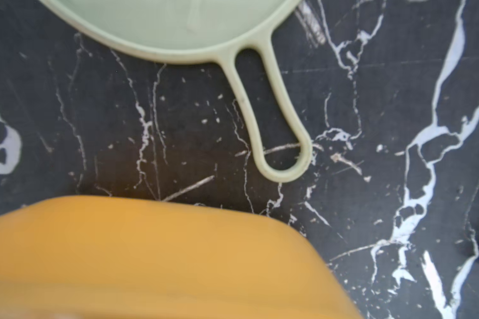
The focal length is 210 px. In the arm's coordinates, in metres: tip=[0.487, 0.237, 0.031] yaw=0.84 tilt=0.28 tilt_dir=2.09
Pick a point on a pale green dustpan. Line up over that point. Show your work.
Pale green dustpan: at (177, 8)
Going straight down, the gripper lands at: (258, 262)
Error right in the picture ≈ -0.030 m
Error up in the picture ≈ 0.102 m
Picture right, in the arm's axes = (cos(yaw), sin(yaw)) = (cos(0.84), sin(0.84)) = (0.667, 0.745)
Picture up, in the arm's axes = (-sin(yaw), cos(yaw)) = (-0.745, 0.667)
Move = error right · picture right + error up · picture up = -0.030 · (0.667, 0.745) + 0.102 · (-0.745, 0.667) = (-0.096, 0.046) m
New position = tip + move = (0.487, 0.237) + (-0.096, 0.046) = (0.391, 0.283) m
Length of the move = √((-0.096)² + 0.046²) = 0.106 m
Lined up to begin with (within 0.02 m)? 0.106 ≥ 0.02, so no
